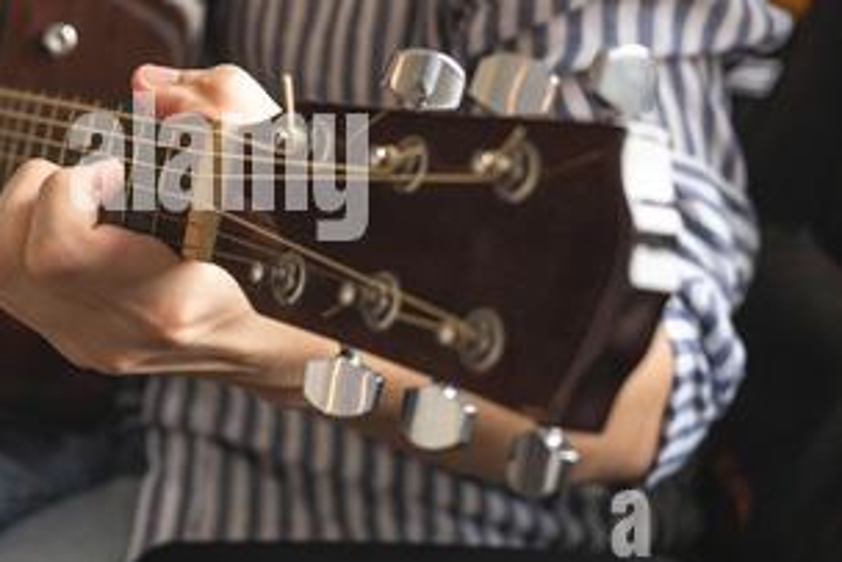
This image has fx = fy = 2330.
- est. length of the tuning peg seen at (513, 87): 0.023 m.
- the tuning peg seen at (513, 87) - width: 0.016 m.
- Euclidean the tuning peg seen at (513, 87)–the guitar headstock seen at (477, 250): 0.048 m.
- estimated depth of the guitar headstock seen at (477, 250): 0.651 m.
